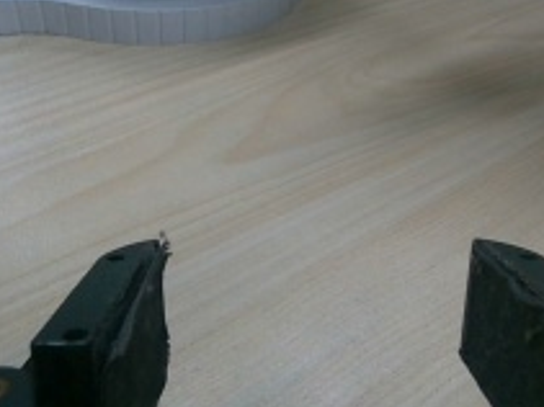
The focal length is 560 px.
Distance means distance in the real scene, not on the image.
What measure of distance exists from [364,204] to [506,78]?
0.12 metres

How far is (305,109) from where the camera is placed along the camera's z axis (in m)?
0.22

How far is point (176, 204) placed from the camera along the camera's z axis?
0.17 metres

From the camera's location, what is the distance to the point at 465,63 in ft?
0.86

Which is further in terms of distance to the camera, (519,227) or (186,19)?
(186,19)

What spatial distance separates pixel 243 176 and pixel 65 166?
5.8cm

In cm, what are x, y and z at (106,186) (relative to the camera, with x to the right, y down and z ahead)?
(-5.2, -0.5, 17.7)

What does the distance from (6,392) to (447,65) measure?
0.791 ft

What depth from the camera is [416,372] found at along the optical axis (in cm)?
13.7

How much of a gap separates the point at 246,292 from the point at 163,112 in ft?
0.29

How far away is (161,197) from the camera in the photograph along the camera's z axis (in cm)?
17.6

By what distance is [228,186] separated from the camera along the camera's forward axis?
0.18 m

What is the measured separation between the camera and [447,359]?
0.14 m

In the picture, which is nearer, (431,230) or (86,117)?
(431,230)

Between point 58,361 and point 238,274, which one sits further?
point 238,274

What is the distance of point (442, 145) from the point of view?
21.2 centimetres

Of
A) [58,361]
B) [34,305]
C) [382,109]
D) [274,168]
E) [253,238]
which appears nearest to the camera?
[58,361]

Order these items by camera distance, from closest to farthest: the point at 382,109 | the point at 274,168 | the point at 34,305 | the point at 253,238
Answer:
the point at 34,305 < the point at 253,238 < the point at 274,168 < the point at 382,109

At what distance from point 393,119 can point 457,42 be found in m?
0.09

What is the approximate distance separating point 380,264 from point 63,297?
8.8 centimetres

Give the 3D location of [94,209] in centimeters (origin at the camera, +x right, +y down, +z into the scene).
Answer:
(-5.4, 0.2, 16.9)

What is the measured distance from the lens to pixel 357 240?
17.0 cm

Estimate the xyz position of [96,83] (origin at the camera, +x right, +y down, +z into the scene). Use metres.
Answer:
(-0.068, -0.046, 0.220)
